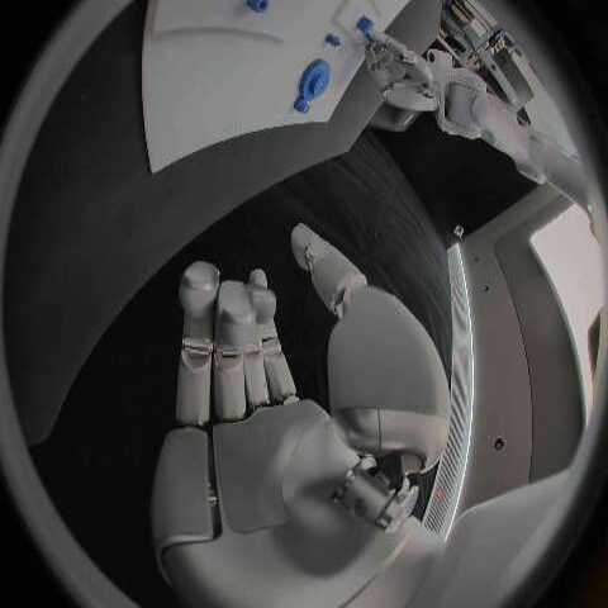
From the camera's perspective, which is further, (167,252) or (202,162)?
(167,252)

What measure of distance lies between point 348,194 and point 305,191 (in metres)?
0.44

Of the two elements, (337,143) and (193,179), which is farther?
(337,143)

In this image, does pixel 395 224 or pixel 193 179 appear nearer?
pixel 193 179

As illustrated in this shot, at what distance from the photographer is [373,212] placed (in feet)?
4.39

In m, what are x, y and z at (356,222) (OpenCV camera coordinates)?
(0.423, -0.482, 1.178)

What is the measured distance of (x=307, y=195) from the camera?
1.02 m

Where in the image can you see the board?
(228, 76)

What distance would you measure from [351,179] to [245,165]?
1.42 meters

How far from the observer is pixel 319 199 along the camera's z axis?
106.6 centimetres

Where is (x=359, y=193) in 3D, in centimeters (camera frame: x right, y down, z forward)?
(52.1, -77.3, 133.0)

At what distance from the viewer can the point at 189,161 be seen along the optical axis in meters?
0.15

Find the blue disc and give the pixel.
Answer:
(313, 82)

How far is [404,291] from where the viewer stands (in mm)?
1234

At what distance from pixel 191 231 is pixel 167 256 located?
0.183ft

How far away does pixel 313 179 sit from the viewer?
3.618ft

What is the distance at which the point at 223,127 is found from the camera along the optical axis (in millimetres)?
154

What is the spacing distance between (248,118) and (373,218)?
1378mm

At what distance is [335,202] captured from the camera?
44.52 inches
